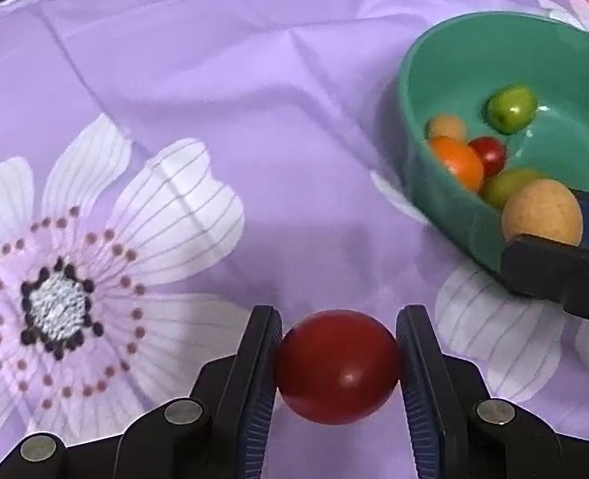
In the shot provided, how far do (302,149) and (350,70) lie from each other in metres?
0.112

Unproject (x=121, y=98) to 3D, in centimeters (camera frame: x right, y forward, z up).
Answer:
(-12.9, 33.7, 10.1)

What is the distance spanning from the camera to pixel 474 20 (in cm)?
28.8

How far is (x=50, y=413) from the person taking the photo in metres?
0.220

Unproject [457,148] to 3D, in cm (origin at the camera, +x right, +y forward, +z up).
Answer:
(9.4, 27.1, 5.2)

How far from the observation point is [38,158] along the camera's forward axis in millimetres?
294

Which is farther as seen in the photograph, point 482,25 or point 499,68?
point 499,68

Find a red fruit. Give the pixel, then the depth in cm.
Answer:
(335, 367), 10.4 cm

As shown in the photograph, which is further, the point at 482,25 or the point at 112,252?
the point at 482,25

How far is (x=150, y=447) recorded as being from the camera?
0.237 ft

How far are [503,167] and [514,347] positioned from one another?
133 mm

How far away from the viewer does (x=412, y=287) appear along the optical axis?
241 millimetres

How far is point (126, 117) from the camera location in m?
0.316

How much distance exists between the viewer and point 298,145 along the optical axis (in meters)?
0.284

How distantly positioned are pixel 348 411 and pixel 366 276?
0.484 ft

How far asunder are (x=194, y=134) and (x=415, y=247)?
144 mm

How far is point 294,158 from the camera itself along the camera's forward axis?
280 millimetres

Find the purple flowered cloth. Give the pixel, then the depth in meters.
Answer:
[153,92], 0.340 meters

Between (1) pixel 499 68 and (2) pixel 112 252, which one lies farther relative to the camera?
(1) pixel 499 68
